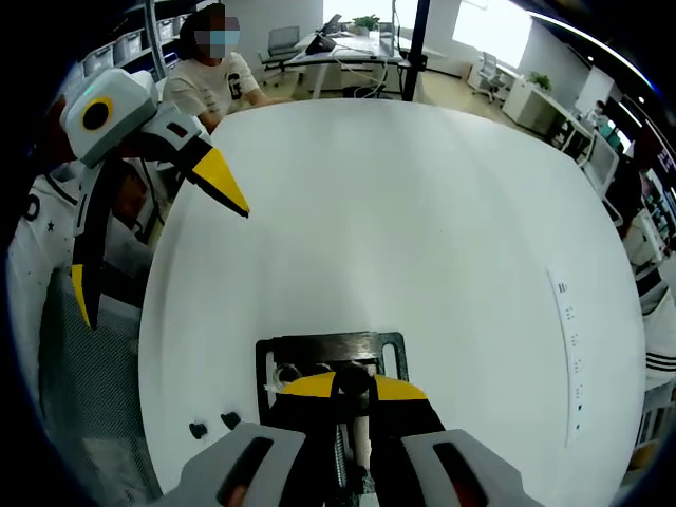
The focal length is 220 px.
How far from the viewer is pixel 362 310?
216 millimetres

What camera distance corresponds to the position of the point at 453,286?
0.750 ft

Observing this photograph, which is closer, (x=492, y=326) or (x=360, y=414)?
(x=360, y=414)

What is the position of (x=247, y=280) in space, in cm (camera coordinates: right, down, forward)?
(-10.8, 1.4, 22.5)

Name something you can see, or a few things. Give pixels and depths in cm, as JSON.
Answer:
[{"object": "small dark rubber stopper", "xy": [355, 383], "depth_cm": 11.8}]

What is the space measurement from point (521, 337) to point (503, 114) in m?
3.558

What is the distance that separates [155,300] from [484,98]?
415.9cm

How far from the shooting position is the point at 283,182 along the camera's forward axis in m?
0.288

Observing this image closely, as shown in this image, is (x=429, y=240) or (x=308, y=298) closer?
(x=308, y=298)

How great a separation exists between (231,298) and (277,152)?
0.798ft

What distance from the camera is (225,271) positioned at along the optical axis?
22.9 cm

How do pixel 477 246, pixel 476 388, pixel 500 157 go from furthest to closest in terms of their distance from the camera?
pixel 500 157, pixel 477 246, pixel 476 388

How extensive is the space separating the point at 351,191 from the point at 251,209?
0.132 meters

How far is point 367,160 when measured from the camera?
1.023 ft

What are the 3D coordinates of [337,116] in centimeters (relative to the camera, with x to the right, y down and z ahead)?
(-2.0, -30.1, 37.5)

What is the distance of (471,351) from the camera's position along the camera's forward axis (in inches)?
7.79

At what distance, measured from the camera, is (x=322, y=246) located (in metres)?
0.245

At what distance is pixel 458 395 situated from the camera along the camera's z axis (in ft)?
0.585
